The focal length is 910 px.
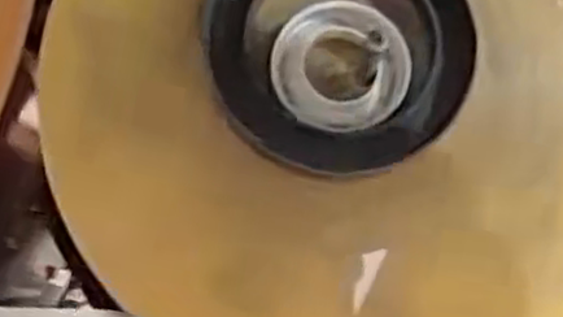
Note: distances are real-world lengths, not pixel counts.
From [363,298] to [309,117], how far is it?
0.096 metres

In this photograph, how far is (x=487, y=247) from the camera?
0.465 m

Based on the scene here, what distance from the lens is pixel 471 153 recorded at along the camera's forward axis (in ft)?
1.559

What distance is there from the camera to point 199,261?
17.96 inches

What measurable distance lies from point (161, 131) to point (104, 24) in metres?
0.064

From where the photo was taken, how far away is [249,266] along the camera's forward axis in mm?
459

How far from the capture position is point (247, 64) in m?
0.467

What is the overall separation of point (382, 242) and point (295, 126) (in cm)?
7.4

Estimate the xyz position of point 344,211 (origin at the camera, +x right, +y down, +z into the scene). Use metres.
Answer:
(0.032, 0.027, 0.467)

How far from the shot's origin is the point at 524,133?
0.482 meters

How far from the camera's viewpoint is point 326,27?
1.571 feet

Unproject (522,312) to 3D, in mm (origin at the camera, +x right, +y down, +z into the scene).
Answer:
(120, 77, 455)

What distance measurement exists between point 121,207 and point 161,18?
0.101m

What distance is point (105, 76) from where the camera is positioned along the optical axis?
464 millimetres

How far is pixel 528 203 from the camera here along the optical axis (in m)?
0.473

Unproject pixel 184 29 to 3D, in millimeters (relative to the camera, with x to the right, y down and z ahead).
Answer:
(-51, -68, 477)

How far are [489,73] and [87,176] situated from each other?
0.218 m

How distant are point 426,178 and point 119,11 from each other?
18.2 cm
